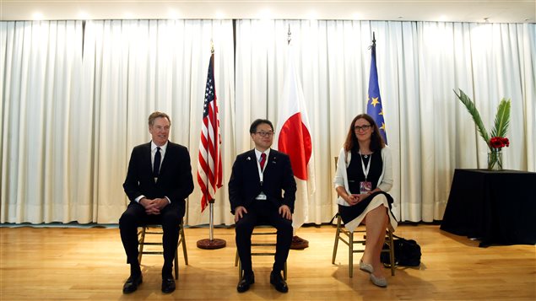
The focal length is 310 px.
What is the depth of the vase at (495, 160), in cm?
412.1
